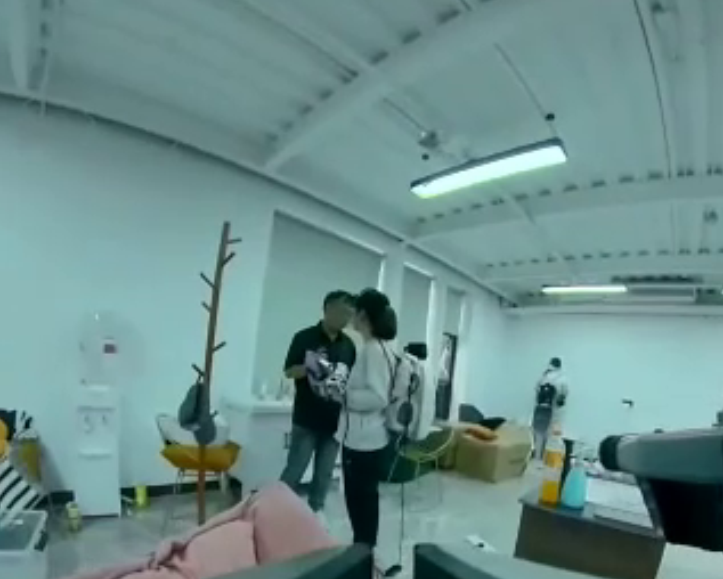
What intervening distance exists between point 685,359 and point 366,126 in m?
5.049

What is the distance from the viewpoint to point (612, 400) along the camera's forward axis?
419.2cm

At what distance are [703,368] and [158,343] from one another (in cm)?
636.6

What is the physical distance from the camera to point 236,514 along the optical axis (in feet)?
1.772

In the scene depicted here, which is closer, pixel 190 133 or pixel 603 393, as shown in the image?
pixel 190 133

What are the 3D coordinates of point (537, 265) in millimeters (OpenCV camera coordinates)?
(2439, -419, 4560)

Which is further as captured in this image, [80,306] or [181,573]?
[80,306]

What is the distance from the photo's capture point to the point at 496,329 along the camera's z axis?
5.489m

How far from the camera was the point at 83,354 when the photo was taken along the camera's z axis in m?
1.869

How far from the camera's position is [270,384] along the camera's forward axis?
2.929 m

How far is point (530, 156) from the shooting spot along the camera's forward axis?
2031mm

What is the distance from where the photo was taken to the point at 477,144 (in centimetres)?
254.0

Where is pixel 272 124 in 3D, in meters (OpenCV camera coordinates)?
(-0.681, -1.292, 2.640)

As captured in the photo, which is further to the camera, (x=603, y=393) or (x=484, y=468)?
(x=603, y=393)

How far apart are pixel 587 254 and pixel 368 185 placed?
287.5 cm

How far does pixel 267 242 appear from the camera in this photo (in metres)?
3.108

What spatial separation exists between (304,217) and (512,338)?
4.019 metres

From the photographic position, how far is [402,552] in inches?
65.89

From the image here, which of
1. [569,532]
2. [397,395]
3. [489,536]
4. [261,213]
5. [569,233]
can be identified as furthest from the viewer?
[569,233]

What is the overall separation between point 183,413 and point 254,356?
62.18 inches

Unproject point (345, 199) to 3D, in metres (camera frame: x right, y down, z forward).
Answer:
(-0.159, -0.892, 3.465)

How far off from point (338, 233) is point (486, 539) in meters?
3.170

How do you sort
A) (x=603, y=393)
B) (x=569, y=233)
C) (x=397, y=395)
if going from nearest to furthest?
(x=397, y=395) < (x=569, y=233) < (x=603, y=393)
